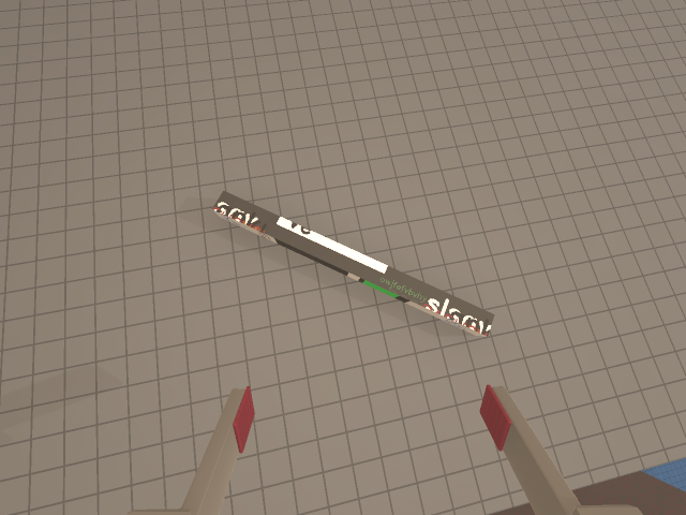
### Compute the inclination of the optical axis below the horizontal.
77 deg

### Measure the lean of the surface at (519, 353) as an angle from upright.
90 deg

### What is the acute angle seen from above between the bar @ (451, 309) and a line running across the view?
25 deg

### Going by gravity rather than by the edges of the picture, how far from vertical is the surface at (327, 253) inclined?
89 deg

